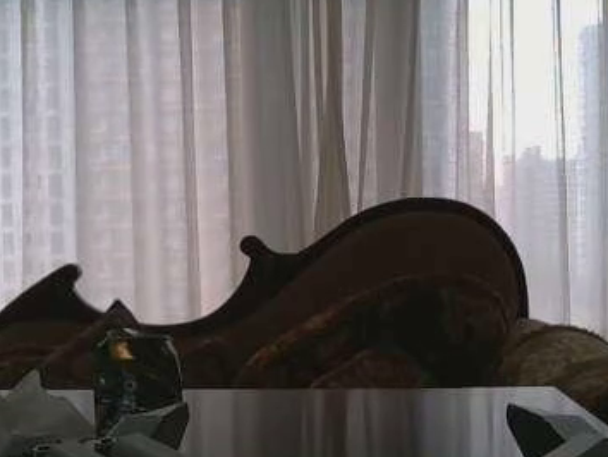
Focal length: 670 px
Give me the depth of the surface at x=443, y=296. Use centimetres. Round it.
The depth is 169 centimetres.
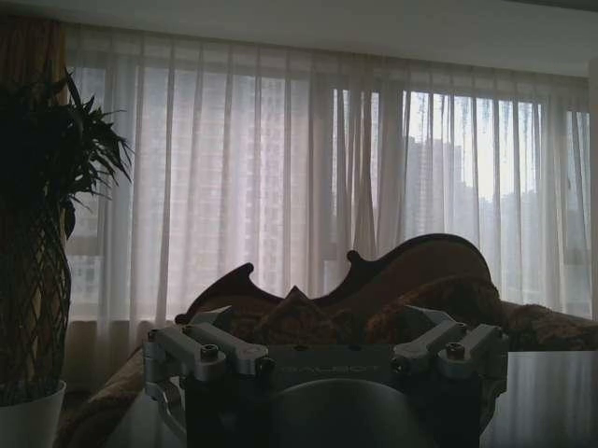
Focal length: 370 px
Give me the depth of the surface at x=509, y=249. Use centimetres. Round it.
The depth is 271 centimetres.
